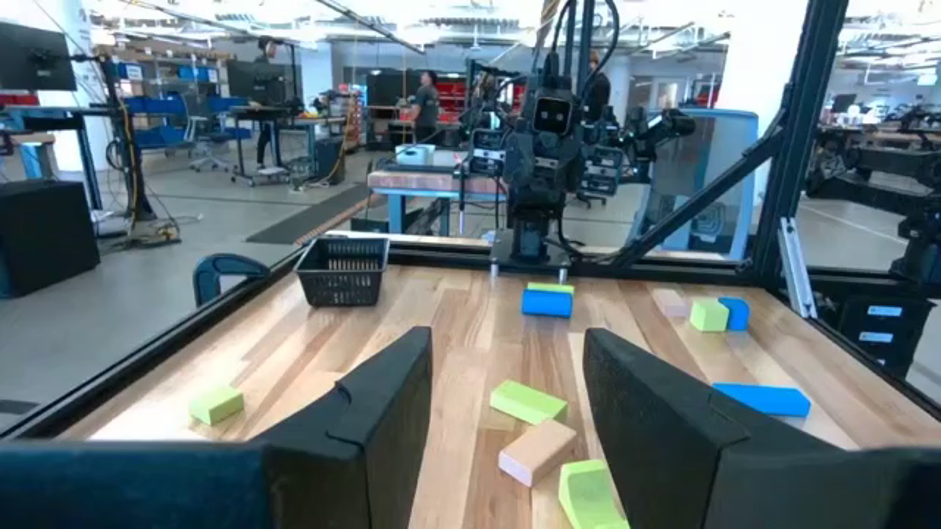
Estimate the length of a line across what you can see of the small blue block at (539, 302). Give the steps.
Real size ~ 6.2 cm
Endpoints: (522, 301), (571, 304)
Apparent size = sqrt((571 - 522)**2 + (304 - 301)**2) = 49 px
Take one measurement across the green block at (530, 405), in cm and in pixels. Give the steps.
Real size ~ 6.6 cm
Endpoints: (493, 391), (564, 418)
Apparent size = sqrt((564 - 493)**2 + (418 - 391)**2) = 76 px
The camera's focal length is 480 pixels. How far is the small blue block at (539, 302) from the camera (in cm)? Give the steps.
Depth = focal length * real size / apparent size = 480 * 6.2 / 49 = 60.7 cm
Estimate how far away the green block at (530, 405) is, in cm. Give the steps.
Depth = focal length * real size / apparent size = 480 * 6.6 / 76 = 41.7 cm
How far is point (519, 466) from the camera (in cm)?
34.3
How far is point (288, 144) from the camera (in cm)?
471.8
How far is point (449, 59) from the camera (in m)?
4.150
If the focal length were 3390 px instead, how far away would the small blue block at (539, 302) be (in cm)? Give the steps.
Depth = focal length * real size / apparent size = 3390 * 6.2 / 49 = 428.9 cm
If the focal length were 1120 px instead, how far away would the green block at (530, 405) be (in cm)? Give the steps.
Depth = focal length * real size / apparent size = 1120 * 6.6 / 76 = 97.3 cm
